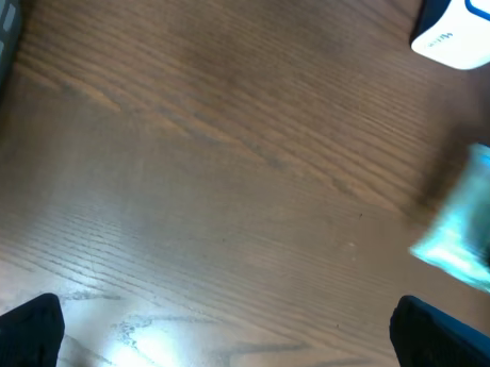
**Question:** How far left or right of the fingertips is the white barcode scanner (cm)?
**Answer:** right 25.2

**Question:** Determine, in the wrist camera frame, whether the TCP must shift up or down to point straight at the white barcode scanner.
**Answer:** up

**Question:** What distance along the pointing axis separates the jaws from the white barcode scanner (cm)?
**Answer:** 31.8

